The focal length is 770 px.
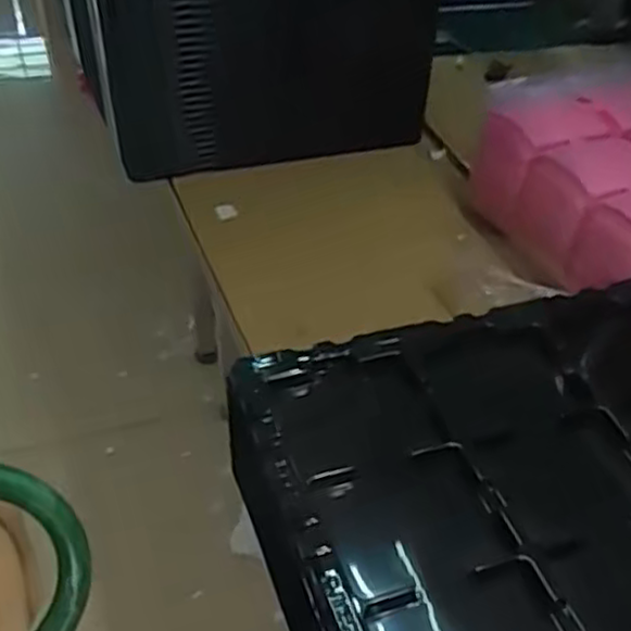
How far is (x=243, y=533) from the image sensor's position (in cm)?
130.8

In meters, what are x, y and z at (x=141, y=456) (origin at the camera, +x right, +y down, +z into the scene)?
(-0.322, 0.267, 1.427)

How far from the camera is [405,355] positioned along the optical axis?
50.0 centimetres

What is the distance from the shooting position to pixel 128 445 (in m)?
1.45

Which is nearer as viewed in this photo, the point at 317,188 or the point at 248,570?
the point at 317,188

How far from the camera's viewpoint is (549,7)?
1.29 meters

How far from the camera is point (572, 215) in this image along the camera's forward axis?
662 mm

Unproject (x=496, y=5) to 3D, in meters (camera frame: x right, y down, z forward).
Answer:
(0.294, -0.490, 1.284)

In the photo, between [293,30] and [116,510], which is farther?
[116,510]

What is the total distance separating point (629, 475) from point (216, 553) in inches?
38.07

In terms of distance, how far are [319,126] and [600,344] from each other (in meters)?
0.67

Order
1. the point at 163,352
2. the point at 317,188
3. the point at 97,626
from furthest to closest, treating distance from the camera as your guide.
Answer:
the point at 163,352, the point at 97,626, the point at 317,188

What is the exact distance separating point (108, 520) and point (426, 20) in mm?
942

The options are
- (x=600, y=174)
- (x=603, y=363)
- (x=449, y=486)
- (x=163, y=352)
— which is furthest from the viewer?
(x=163, y=352)

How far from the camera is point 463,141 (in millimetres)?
1059

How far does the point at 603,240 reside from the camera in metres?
0.64

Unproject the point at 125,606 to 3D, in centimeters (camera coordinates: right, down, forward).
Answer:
(-31.0, 47.7, 122.2)

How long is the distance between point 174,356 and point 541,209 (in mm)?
1079

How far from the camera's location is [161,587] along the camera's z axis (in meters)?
1.24

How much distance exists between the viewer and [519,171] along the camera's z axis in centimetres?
70.7

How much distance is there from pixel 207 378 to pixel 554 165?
1.01 metres

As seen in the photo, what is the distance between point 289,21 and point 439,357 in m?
0.54

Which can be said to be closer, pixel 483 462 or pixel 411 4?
pixel 483 462
